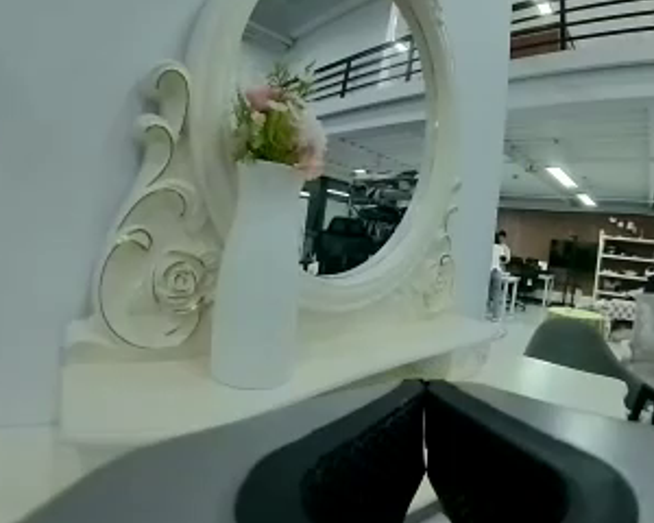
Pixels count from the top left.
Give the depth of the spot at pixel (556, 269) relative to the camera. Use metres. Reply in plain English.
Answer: It's roughly 4.64 m from the lens.
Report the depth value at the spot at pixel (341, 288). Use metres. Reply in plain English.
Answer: 0.53 m, roughly.
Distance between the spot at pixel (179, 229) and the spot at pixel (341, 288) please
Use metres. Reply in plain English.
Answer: Around 0.26 m.
